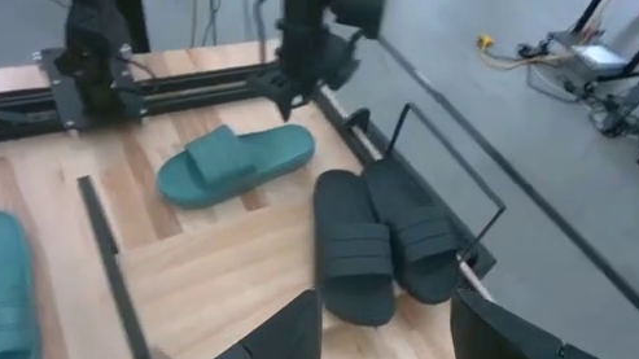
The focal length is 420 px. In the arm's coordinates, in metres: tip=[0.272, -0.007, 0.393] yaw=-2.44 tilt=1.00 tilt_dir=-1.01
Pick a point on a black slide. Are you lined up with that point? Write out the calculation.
Black slide: pixel (353, 250)
Where the gripper would land if lowered vertically: below the image
Error right in the image ≈ 0.065 m
Error up in the image ≈ 0.233 m
Image right, in the arm's axes = (cos(yaw), sin(yaw)) = (cos(-2.44), sin(-2.44)) = (-0.764, -0.645)
Image up, in the arm's axes = (-sin(yaw), cos(yaw)) = (0.645, -0.764)
Move = error right * image right + error up * image up = 0.065 * (-0.764, -0.645) + 0.233 * (0.645, -0.764) = (0.101, -0.220) m
New position = tip + move = (0.272, -0.007) + (0.101, -0.220) = (0.373, -0.227) m
Length of the move = sqrt(0.101^2 + (-0.220)^2) = 0.242 m
Lined up (within 0.02 m)? 0.242 >= 0.02, so no
